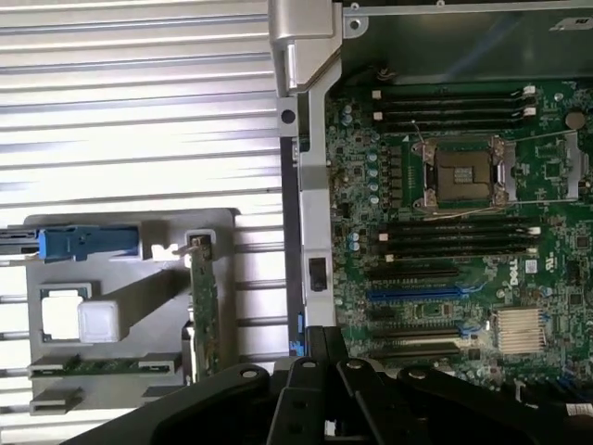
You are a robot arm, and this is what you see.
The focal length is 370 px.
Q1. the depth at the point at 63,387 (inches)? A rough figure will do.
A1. The point at 63,387 sits about 15 in away.

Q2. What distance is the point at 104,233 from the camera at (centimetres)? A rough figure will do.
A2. Close to 28 cm.

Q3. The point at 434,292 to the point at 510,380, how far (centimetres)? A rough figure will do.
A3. It's about 12 cm.

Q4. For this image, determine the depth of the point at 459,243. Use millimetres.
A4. Somewhere near 359 mm.

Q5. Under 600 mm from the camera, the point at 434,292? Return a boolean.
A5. true

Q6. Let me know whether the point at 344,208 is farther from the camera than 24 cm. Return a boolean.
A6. true

